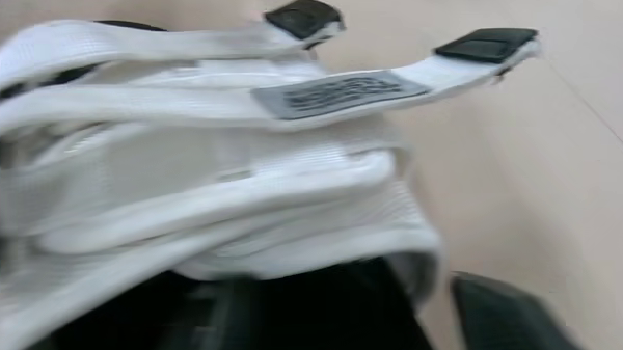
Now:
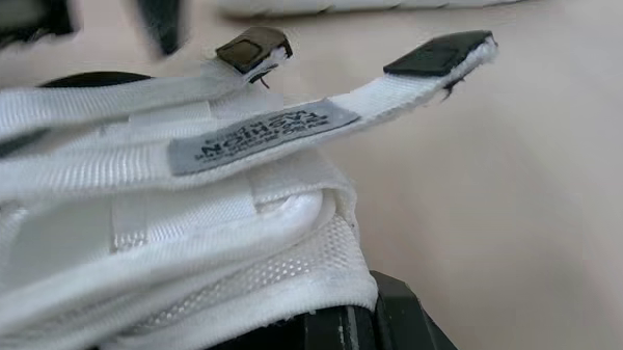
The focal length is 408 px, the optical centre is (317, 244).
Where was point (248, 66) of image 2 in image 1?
moved
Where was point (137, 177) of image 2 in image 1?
moved
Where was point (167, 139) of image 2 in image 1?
moved
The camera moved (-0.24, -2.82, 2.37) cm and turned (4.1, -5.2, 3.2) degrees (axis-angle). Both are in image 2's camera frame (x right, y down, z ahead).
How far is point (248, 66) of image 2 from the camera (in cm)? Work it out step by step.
In image 1: it moved, so can't triangulate
Depth: about 10.9 cm
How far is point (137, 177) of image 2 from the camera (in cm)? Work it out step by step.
In image 1: it moved, so can't triangulate
Depth: about 7.2 cm
